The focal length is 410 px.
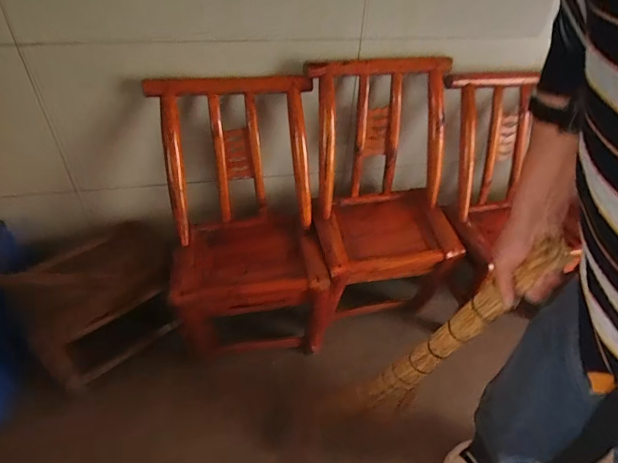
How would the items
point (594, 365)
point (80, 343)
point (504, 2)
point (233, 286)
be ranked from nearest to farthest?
point (594, 365) < point (233, 286) < point (80, 343) < point (504, 2)

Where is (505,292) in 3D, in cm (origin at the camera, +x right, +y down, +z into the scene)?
(23.8, 7.4, 49.3)

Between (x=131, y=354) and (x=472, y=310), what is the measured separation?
107.4cm

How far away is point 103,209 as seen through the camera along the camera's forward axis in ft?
4.26

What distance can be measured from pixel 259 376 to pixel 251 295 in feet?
1.01

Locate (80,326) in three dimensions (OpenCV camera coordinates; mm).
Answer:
(-601, 251, 1069)

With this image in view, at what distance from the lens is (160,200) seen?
1.31m

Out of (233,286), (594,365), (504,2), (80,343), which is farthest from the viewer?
(504,2)

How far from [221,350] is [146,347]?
0.24 meters

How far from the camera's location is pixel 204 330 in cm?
137.0

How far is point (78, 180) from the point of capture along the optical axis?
1.21 metres

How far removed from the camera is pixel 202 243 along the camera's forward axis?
3.800 feet

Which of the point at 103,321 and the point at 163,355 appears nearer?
the point at 103,321

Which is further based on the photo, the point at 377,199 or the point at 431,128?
the point at 377,199

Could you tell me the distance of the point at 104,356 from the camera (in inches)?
47.57

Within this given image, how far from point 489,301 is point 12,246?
4.541 feet

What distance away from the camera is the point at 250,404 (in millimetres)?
1177

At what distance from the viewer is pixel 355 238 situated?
118.2 centimetres

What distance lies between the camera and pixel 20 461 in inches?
42.11

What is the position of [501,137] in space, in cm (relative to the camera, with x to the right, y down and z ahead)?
(59.2, -29.0, 124.9)

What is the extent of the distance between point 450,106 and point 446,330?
882 millimetres

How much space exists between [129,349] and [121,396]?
0.438ft

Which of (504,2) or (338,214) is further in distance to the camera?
(504,2)
